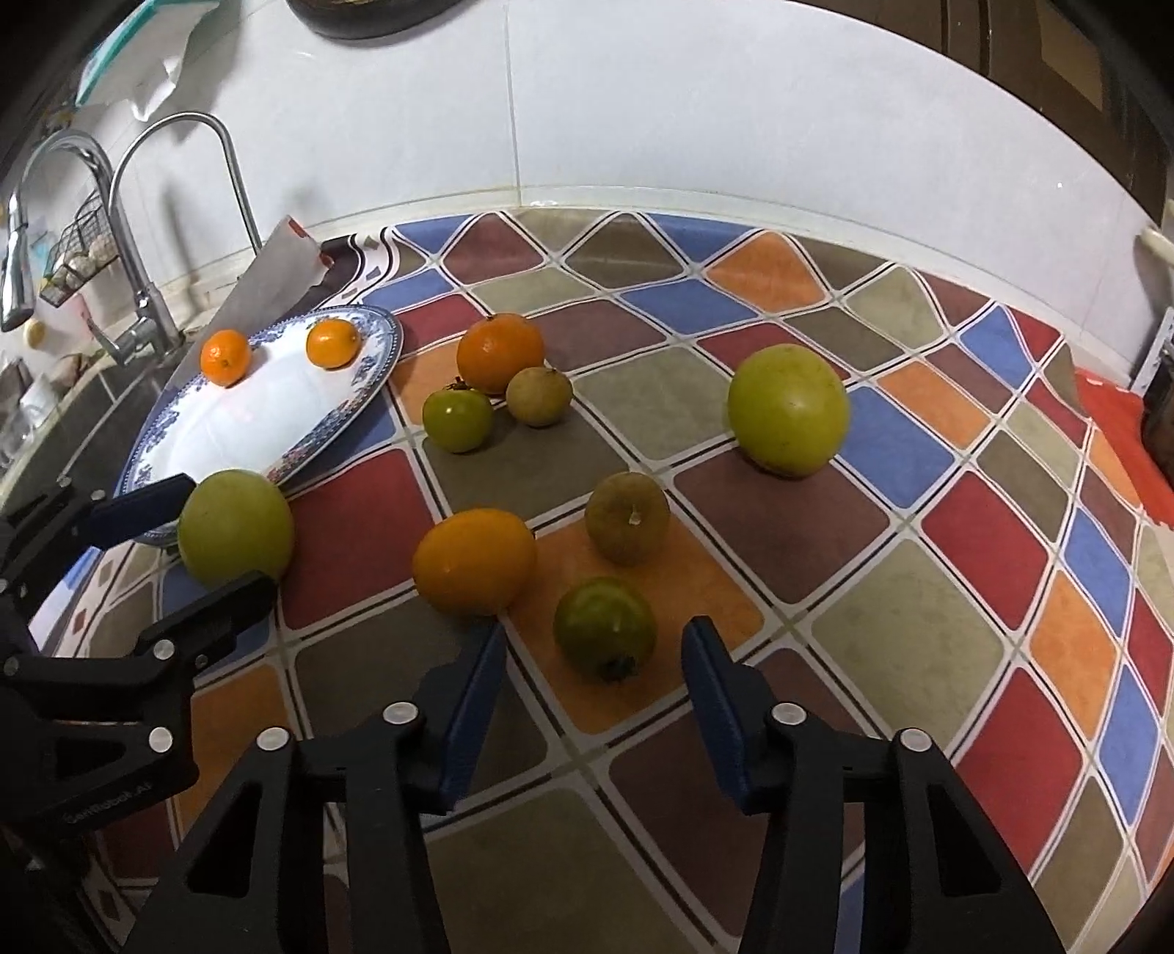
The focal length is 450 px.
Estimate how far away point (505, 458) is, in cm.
18.5
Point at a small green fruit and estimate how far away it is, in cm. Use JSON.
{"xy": [604, 627], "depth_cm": 11.2}
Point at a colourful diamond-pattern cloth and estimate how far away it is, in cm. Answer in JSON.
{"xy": [843, 587], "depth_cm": 14.2}
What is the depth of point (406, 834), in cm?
4.7
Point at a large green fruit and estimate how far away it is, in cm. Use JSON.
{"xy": [235, 525], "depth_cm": 11.6}
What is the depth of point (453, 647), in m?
0.132
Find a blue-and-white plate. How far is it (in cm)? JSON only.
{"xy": [219, 434], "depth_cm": 20.9}
